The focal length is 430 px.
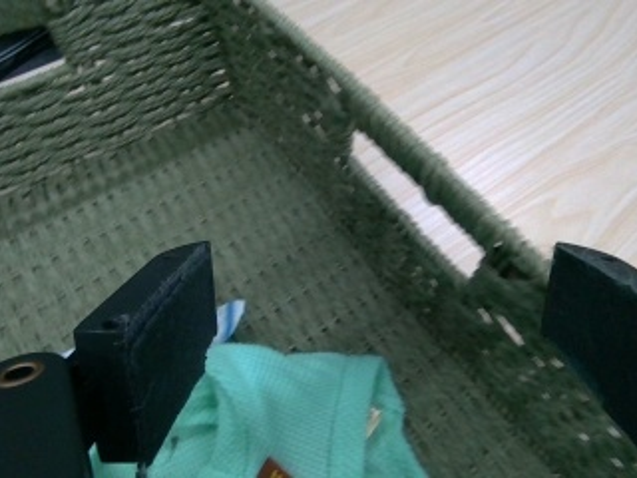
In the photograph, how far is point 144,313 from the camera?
69 millimetres

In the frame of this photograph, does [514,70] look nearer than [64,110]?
No

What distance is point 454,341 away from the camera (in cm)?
21.5

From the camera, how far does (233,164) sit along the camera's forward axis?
0.974 ft

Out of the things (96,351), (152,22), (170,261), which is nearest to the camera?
(96,351)

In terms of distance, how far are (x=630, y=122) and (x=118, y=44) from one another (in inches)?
14.15

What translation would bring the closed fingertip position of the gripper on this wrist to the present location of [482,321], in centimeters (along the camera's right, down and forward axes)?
(5.2, 2.8, 6.4)

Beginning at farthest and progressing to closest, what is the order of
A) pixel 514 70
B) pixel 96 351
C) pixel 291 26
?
pixel 514 70 → pixel 291 26 → pixel 96 351

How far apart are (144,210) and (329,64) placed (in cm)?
16.6

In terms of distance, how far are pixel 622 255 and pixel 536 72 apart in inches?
6.77

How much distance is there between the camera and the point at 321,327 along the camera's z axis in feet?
0.779

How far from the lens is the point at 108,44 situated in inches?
10.04

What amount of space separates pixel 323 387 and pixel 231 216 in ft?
0.414

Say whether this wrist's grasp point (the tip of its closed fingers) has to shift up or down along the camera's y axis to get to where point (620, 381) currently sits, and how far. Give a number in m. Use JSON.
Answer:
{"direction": "down", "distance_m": 0.019}

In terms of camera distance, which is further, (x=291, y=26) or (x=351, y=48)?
(x=351, y=48)

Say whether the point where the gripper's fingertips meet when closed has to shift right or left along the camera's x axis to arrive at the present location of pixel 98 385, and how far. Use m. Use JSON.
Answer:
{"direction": "left", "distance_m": 0.049}

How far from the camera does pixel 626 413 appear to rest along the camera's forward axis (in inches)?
2.83

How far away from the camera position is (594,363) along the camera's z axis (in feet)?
0.260

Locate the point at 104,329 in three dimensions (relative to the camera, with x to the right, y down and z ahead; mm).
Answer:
(-31, 13, 65)

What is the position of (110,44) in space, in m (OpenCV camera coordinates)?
(-0.121, -0.113, 0.255)

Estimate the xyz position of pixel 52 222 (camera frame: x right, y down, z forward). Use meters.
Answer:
(-0.167, -0.011, 0.278)

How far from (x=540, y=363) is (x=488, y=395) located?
68mm

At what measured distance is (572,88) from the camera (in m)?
0.333

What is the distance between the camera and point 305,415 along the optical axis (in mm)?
194

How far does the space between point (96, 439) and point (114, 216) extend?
23.6 centimetres

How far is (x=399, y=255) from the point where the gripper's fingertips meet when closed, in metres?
0.106

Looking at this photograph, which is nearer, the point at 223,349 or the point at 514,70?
the point at 223,349
